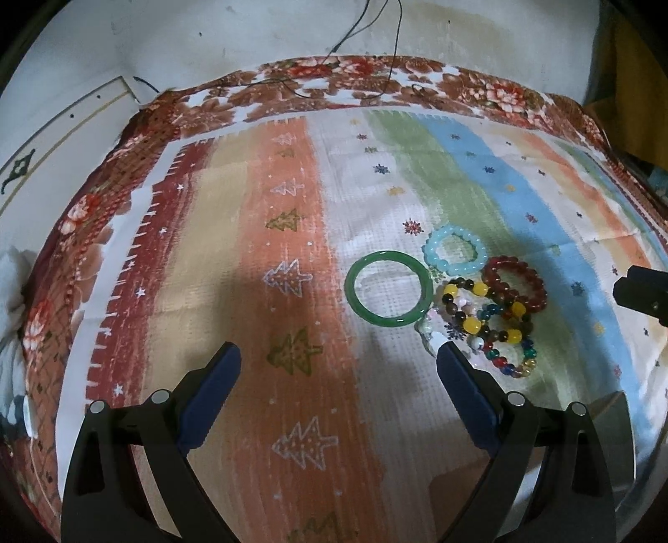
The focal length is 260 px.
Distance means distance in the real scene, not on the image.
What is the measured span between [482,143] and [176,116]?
0.76 metres

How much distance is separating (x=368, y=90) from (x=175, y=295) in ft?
2.17

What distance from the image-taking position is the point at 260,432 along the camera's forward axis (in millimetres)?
145

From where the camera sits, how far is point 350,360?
17.8cm

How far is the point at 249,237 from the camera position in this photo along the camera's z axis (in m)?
0.25

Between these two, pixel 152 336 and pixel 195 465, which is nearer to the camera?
pixel 195 465

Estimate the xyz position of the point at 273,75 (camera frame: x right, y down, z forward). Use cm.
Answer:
(-20.3, -62.9, 60.8)

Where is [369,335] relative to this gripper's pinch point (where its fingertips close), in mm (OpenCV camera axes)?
(24, 10, 60)

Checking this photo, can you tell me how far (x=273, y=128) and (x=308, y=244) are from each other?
1.052ft

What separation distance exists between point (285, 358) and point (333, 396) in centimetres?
4.5

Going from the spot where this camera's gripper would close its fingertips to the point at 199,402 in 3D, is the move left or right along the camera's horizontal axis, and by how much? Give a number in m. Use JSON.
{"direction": "left", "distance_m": 0.046}

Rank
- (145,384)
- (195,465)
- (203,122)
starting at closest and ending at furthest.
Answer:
(195,465), (145,384), (203,122)

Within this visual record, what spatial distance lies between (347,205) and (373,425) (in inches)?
8.61

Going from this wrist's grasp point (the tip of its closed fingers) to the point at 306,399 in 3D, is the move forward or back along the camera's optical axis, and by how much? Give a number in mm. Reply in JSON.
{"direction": "forward", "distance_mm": 30}

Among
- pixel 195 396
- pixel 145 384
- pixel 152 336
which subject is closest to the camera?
pixel 195 396

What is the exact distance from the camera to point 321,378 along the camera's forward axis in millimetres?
170

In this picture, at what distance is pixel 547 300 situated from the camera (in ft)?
0.66

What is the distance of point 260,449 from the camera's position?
13.6 centimetres

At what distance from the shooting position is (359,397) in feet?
0.53

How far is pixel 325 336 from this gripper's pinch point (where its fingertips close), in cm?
6.1

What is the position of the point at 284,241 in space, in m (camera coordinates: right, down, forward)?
(-0.052, -0.033, 0.246)

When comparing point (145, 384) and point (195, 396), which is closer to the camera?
point (195, 396)

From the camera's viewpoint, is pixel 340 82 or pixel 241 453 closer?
pixel 241 453

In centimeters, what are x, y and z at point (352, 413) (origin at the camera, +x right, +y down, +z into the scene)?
(1.0, 9.2, 15.4)

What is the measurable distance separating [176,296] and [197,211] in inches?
5.01

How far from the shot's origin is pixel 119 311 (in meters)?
0.20

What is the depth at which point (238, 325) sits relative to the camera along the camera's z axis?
0.640 ft
